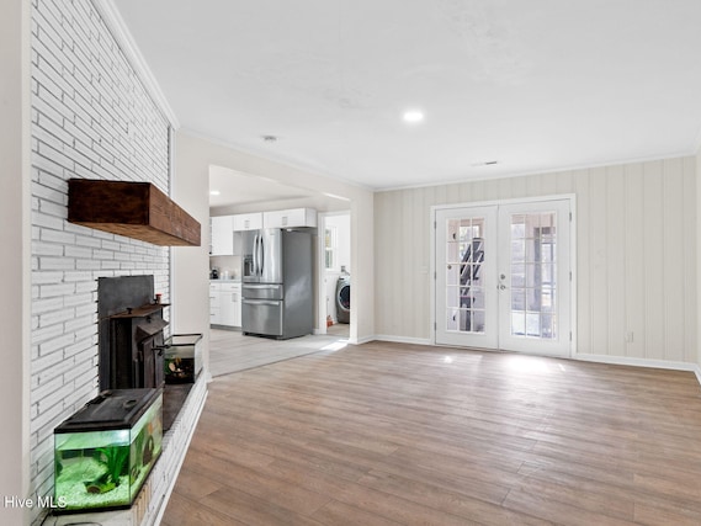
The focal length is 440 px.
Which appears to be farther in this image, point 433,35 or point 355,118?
point 355,118

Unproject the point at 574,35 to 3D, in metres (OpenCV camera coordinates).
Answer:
(1.23, -1.25, 2.41)

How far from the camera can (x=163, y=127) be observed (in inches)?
141

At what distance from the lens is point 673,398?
12.4 feet

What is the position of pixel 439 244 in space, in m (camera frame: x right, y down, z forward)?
(1.31, -0.27, 6.47)

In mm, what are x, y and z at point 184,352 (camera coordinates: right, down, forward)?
(-1257, 679, 3311)

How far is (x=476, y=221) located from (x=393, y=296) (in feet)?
5.60

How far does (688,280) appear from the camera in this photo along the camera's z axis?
484 cm

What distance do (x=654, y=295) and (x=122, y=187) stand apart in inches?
217

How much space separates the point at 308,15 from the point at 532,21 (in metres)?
1.16

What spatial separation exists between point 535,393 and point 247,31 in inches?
144

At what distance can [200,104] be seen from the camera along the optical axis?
342 cm

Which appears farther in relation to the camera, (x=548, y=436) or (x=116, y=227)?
(x=548, y=436)

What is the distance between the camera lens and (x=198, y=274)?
407 centimetres

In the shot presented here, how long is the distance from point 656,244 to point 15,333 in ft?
19.1

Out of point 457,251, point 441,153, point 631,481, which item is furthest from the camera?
point 457,251

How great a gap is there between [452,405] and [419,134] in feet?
8.08

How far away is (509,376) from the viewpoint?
4.57 metres

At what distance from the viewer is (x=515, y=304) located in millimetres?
5869

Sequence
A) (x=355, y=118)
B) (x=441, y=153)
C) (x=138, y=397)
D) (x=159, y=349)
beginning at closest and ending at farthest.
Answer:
(x=138, y=397) → (x=159, y=349) → (x=355, y=118) → (x=441, y=153)

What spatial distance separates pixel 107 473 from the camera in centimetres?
161

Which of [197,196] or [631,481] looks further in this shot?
[197,196]

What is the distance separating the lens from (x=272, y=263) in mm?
7088
